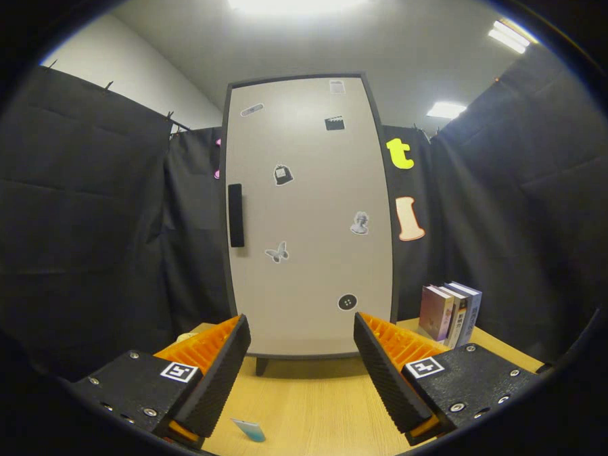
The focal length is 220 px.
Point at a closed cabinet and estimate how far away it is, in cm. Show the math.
Position in the image: (308, 215)
Opposite edges: (227, 226), (390, 208)
Span in the image = √((390 − 227)² + (226 − 208)²) = 164 px
Physical span ≈ 34.6 cm
Distance = focal length × physical span / span in the image = 220 × 34.6 / 164 = 46.4 cm
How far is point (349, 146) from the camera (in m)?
0.449
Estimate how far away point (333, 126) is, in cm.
45.2
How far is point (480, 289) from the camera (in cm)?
71.0
